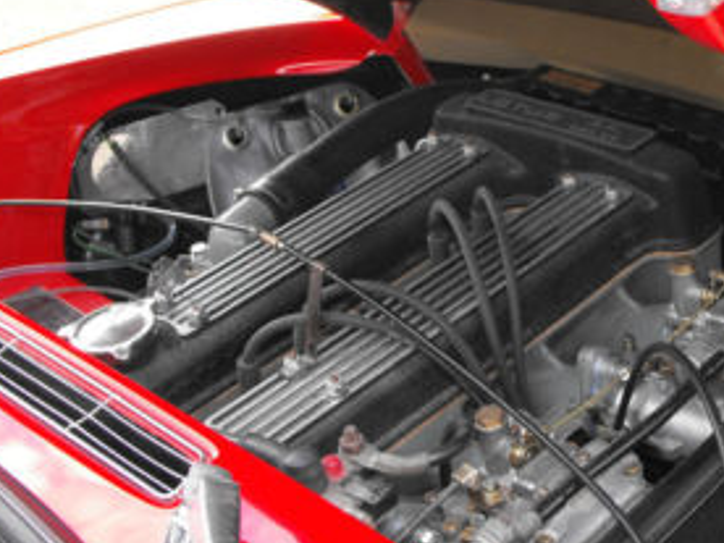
- Need depth of the engine bay @ x=578, y=347 from the camera. [meters] Return JSON.
- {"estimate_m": 1.8}
- How far is the oil filler cap @ x=114, y=331 from me, looking through this camera? [meters] Return JSON.
- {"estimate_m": 1.7}
- Estimate the true distance between the black cable @ x=373, y=287 and the black rubber hose @ x=329, y=163. [meters] Return JSON.
- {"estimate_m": 0.3}
- Find the distance between the black rubber hose @ x=329, y=163 and the camera. [meters] Return JSON.
- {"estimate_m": 2.0}
- Which is farther out, the black cable @ x=373, y=287 or the tan insulation panel @ x=602, y=53? Return JSON.
- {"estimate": "tan insulation panel"}
- Which one is more in the foreground, the spot at pixel x=381, y=407 or the spot at pixel x=32, y=465? Return JSON.
- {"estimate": "spot at pixel x=32, y=465"}
- So how far away from us is the spot at pixel x=421, y=171 in this picture? [meters] Return JSON.
- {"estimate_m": 2.0}
- Depth of the spot at pixel x=615, y=284 from the viewer? [meters] Return JSON.
- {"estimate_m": 1.9}
